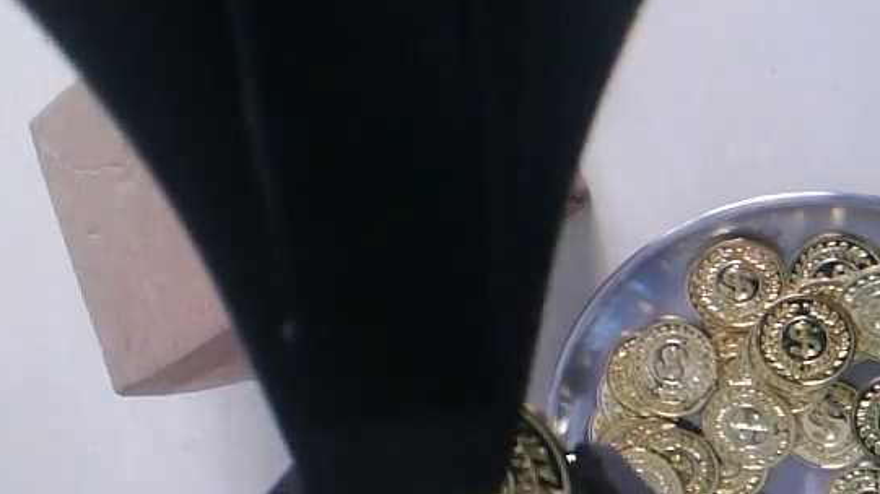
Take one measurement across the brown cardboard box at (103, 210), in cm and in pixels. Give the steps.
Actual size ≈ 14.0 cm
Endpoints: (52, 102), (189, 392)
Size in pixels = √((189 - 52)² + (392 - 102)²) = 321 px
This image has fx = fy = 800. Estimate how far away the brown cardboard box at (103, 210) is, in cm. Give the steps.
Depth = focal length · actual size / size in pixels = 800 · 14.0 / 321 = 34.9 cm
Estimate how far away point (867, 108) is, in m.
0.298
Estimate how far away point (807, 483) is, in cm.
30.7
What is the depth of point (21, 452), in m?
0.530
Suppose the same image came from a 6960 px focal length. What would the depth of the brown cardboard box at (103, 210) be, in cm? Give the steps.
Depth = focal length · actual size / size in pixels = 6960 · 14.0 / 321 = 303.6 cm
